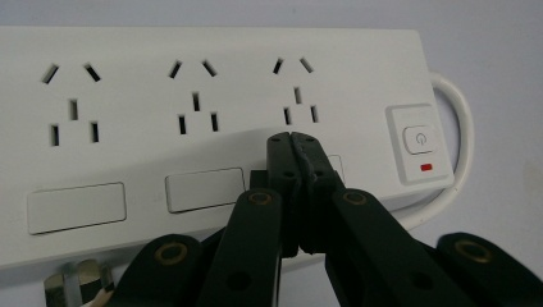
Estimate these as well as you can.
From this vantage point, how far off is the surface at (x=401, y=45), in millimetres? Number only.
144

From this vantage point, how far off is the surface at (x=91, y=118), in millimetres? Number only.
102

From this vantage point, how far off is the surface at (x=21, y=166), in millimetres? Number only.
94

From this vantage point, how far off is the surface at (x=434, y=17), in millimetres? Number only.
186

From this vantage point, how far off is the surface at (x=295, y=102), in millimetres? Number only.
124

